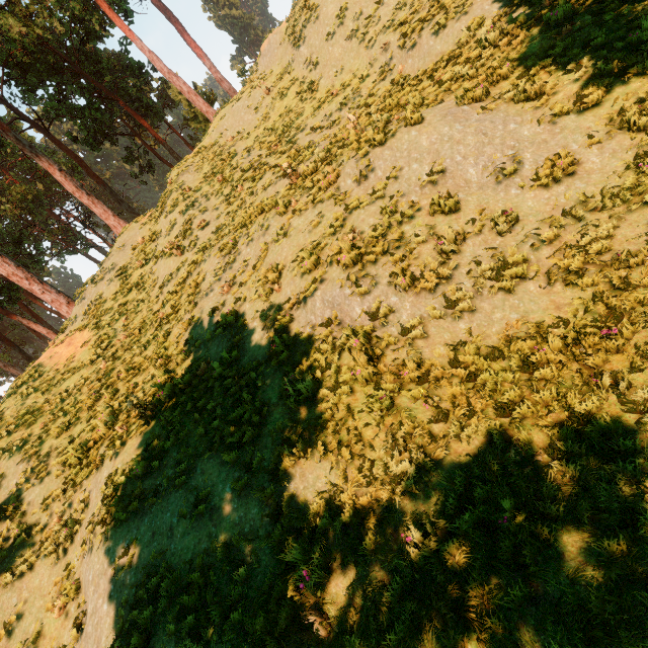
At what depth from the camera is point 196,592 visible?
16.7 feet

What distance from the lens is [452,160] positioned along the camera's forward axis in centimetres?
764

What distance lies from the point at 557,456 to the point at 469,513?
1327 millimetres

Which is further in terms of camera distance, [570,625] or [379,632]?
[379,632]

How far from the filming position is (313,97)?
16094 mm

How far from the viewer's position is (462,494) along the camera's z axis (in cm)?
425

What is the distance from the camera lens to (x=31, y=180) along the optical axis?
153ft

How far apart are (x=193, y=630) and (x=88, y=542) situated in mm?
4823

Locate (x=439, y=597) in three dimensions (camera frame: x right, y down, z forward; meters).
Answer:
(1.37, 3.23, 3.82)

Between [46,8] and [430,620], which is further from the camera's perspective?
[46,8]

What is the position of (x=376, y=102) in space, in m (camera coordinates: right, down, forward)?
(2.10, -8.90, 13.04)

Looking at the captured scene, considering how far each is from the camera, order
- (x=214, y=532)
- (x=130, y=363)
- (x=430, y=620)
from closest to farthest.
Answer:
(x=430, y=620)
(x=214, y=532)
(x=130, y=363)

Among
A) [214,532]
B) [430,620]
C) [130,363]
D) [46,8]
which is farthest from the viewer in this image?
[46,8]

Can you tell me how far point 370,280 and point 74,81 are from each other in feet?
134

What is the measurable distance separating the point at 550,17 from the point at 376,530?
40.6ft

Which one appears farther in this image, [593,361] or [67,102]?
[67,102]

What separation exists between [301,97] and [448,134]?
39.9 feet

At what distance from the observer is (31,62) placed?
27297 mm

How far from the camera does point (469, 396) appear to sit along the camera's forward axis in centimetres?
508

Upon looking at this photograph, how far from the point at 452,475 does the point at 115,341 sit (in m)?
14.0

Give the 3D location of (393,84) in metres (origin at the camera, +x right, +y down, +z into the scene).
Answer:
(2.77, -9.56, 12.93)

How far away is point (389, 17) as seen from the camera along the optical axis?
46.1 feet

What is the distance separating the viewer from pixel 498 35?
908 cm
